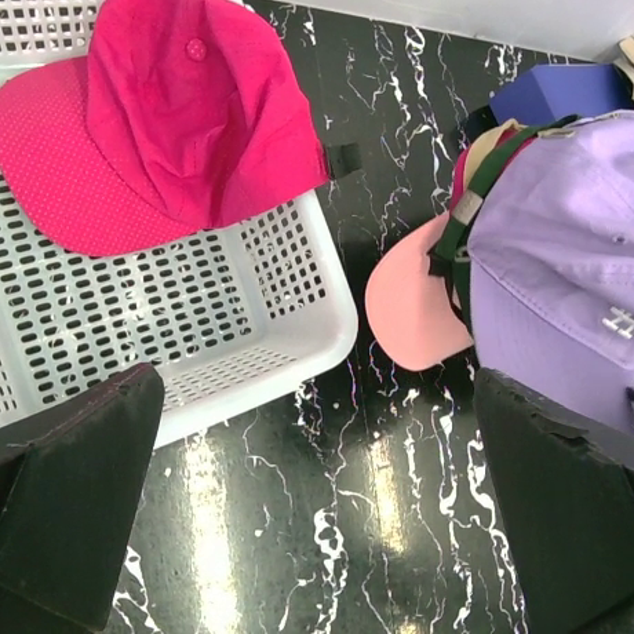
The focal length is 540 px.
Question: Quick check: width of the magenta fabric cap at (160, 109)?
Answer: 21.9 cm.

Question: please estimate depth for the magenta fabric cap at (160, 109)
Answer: 42.0 cm.

